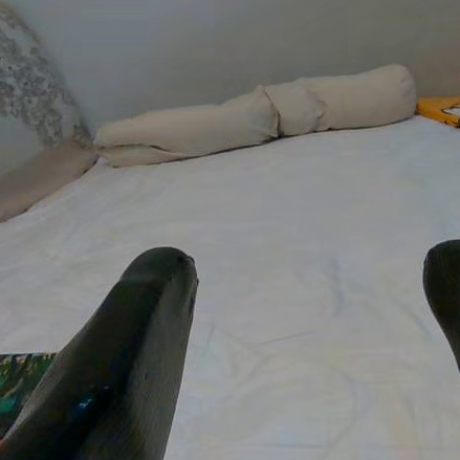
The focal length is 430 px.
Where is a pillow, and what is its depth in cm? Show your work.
Location: (242, 112)
Edges: (101, 151), (276, 111)
Size in the image = sqrt((276 - 101)**2 + (151 - 111)**2) = 180 px
True size ~ 49.0 cm
Distance = focal length * true size / size in the image = 430 * 49.0 / 180 = 117.1 cm
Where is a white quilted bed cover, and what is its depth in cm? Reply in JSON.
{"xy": [321, 379], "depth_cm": 34.1}
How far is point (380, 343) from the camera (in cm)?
36.8
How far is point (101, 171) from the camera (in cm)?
114.4
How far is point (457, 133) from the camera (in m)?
0.891
